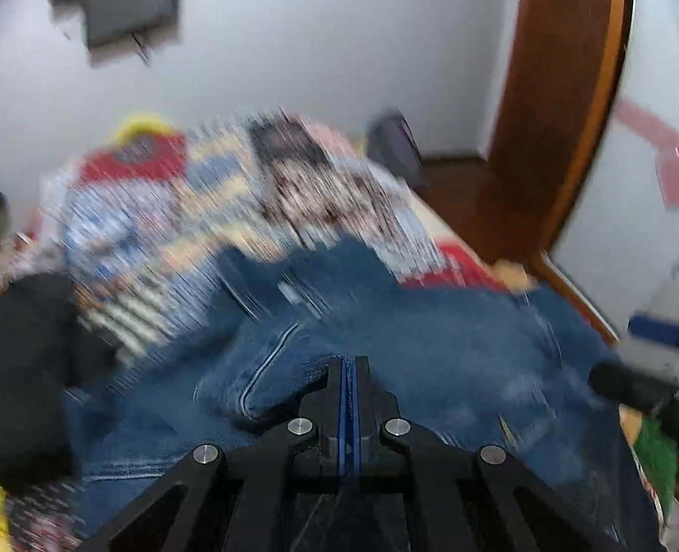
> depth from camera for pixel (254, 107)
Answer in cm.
119.6 cm
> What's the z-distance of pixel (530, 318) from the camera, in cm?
31.0 cm
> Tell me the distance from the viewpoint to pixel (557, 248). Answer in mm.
1019 mm
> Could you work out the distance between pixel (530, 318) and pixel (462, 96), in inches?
71.3 in
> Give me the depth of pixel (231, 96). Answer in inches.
43.7 in
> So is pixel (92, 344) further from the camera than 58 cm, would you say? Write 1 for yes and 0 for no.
0
